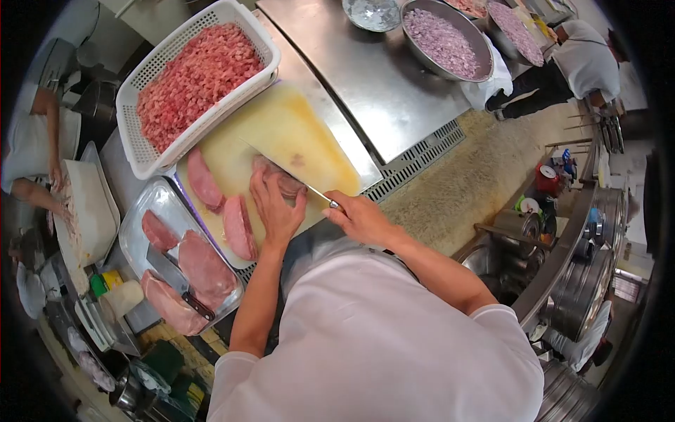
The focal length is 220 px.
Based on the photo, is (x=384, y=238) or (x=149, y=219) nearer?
(x=384, y=238)

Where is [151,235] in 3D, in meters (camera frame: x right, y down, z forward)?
(-0.516, 0.090, 0.461)

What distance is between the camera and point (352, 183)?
48.2cm

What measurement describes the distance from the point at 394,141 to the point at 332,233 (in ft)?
0.946

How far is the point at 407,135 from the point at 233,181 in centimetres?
45.8

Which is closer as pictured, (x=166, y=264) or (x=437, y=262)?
(x=437, y=262)

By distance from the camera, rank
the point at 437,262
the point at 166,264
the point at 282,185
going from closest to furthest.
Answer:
the point at 437,262, the point at 282,185, the point at 166,264

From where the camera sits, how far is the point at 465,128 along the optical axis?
140.2cm

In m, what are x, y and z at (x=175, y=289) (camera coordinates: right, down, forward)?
(-0.476, 0.263, 0.503)

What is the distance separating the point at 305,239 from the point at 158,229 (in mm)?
445

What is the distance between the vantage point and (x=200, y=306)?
489 mm

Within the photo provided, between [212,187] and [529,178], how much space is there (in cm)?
252.6

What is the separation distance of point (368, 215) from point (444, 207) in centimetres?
128.9

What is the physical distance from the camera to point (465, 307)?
301mm

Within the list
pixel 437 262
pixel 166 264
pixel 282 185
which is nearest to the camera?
pixel 437 262

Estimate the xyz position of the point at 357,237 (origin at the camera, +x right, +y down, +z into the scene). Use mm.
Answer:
(47, 58, 376)

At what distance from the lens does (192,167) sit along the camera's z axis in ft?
1.465

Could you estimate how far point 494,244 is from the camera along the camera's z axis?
3.898 feet

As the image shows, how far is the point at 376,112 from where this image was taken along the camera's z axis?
0.513m

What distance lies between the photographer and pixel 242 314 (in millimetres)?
363

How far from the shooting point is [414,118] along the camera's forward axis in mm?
514

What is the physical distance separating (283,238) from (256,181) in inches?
5.05
